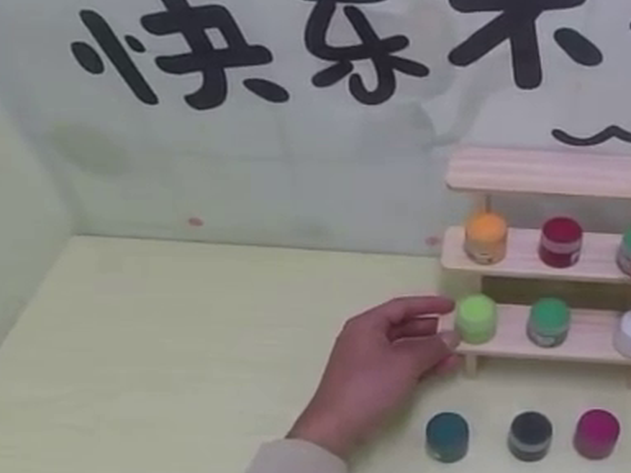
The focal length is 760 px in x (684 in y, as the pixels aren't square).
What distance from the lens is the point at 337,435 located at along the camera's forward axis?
1.768ft

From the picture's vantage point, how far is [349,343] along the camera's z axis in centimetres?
59.0

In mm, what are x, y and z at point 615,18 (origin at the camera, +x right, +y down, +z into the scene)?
(199, -165, 486)

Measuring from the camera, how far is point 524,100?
572 mm

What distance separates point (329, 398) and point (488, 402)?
0.150 metres

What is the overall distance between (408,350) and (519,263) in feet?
0.378

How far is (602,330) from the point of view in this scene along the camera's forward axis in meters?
0.590

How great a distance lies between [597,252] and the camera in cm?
59.1

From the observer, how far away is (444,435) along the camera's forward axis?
58.4 centimetres

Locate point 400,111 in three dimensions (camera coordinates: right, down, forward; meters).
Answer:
(0.067, -0.111, 0.614)

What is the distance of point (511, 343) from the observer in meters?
0.603

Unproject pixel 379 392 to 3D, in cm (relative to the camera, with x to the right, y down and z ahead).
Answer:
(4.5, 12.3, 54.9)

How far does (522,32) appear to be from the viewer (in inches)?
20.41

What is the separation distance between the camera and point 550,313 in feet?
1.862
